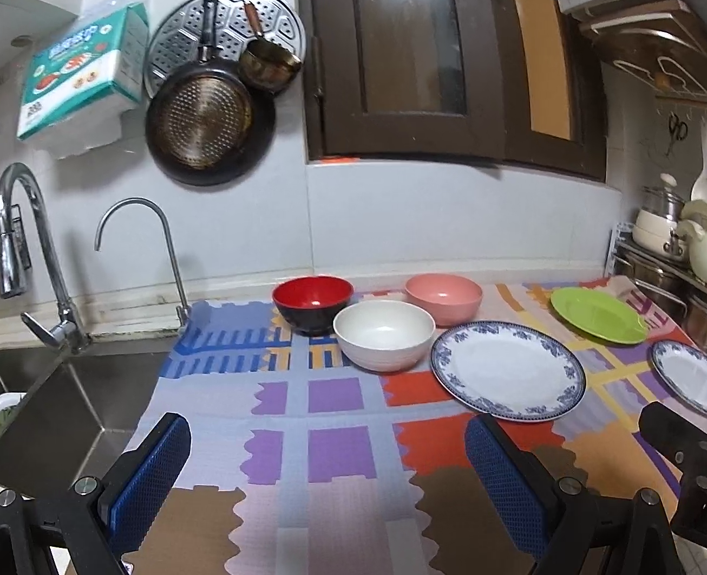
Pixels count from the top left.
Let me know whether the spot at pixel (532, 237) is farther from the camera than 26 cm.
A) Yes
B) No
A)
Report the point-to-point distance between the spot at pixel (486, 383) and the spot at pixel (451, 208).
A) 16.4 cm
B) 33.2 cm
B)
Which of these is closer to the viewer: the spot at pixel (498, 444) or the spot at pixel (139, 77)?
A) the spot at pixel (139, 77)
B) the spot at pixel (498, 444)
B)
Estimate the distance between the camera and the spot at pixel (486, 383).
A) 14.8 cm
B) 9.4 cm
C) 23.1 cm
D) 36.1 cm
D)
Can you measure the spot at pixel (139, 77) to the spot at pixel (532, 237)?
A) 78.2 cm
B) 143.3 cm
A)
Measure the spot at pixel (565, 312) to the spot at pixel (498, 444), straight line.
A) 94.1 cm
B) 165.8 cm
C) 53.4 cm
C)
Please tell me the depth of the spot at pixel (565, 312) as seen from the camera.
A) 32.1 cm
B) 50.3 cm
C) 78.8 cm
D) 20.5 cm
B)
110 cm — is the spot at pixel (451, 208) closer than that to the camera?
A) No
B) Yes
B)
